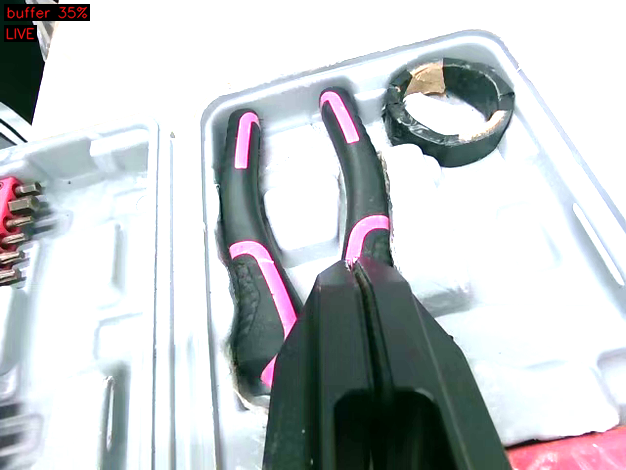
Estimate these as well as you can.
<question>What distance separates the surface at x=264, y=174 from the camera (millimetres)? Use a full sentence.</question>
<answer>The image puts the surface at x=264, y=174 at a depth of 145 millimetres.</answer>
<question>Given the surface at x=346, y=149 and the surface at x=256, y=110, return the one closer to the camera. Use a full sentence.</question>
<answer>Depth-wise, of the surface at x=346, y=149 and the surface at x=256, y=110, the nearer is the surface at x=346, y=149.</answer>
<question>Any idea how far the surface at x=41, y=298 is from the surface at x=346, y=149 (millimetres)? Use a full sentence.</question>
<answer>The vector from the surface at x=41, y=298 to the surface at x=346, y=149 has a length of 117 millimetres.</answer>
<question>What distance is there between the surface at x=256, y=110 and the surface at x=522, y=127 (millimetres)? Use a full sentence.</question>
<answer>As the crow flies, the surface at x=256, y=110 to the surface at x=522, y=127 is 95 millimetres.</answer>
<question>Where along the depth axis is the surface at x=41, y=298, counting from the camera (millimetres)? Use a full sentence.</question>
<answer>The estimated depth of the surface at x=41, y=298 from the camera is 133 millimetres.</answer>
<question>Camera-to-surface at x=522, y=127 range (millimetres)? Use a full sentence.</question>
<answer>Measured from the camera, the surface at x=522, y=127 is 125 millimetres away.</answer>
